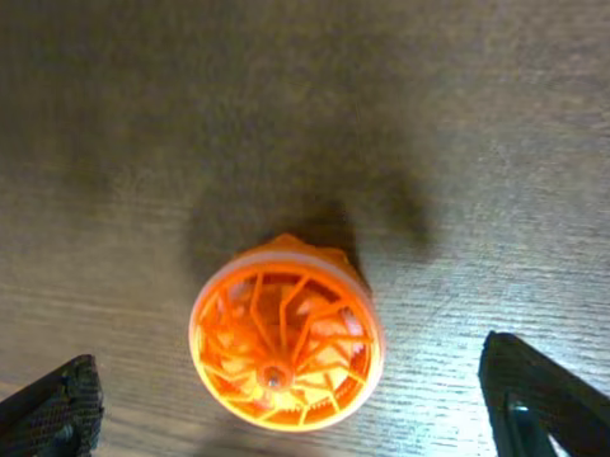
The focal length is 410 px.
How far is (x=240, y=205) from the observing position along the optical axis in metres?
0.12

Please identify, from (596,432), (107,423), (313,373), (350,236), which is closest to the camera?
(596,432)

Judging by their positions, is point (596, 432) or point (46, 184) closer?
point (596, 432)

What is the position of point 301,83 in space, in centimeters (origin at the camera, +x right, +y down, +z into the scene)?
(-0.1, -4.0, 11.4)

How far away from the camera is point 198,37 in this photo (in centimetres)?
11.3

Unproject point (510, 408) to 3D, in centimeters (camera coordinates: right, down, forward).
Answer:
(4.2, 3.7, 8.8)

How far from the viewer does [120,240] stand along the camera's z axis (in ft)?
0.43

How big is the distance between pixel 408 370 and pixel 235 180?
80 millimetres

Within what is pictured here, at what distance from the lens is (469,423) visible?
0.14 metres

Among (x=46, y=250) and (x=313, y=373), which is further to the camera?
(x=46, y=250)

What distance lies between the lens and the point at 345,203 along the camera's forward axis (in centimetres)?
12.2

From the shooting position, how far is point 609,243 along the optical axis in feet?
0.39

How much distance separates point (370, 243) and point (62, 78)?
105mm

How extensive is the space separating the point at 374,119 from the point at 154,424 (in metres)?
0.13

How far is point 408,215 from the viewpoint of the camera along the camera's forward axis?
0.12m

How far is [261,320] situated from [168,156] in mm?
58

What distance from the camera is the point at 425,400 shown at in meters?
0.14

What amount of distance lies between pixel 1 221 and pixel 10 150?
25 mm

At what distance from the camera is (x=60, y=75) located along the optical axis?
11.8 centimetres

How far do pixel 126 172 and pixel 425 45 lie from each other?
9.3cm

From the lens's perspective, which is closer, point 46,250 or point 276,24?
point 276,24

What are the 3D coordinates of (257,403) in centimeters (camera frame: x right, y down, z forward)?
(-1.3, 4.8, 11.3)

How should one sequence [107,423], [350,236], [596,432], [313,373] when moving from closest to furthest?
[596,432], [313,373], [350,236], [107,423]
